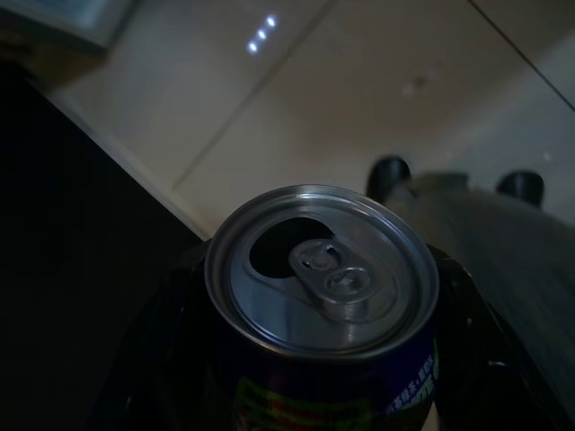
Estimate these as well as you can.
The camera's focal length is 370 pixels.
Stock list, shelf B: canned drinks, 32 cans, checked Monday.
1. What is the distance between the camera and the surface at (367, 237)? Answer in a sentence.
The camera is separated from the surface at (367, 237) by 0.087 meters.
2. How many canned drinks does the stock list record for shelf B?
32 cans
3. please estimate depth for the surface at (408, 348)
Answer in a sentence.
The surface at (408, 348) has a depth from the camera of 0.067 meters.
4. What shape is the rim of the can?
round, like a circle
5. the depth at the dark blue aluminium drink can seen at (322, 278)? Answer in a sentence.
The camera is separated from the dark blue aluminium drink can seen at (322, 278) by 0.077 meters.
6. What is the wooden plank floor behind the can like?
The floor isn't wooden planks; it is made of pale, shiny tiles.
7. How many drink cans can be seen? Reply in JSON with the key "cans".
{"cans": 1}
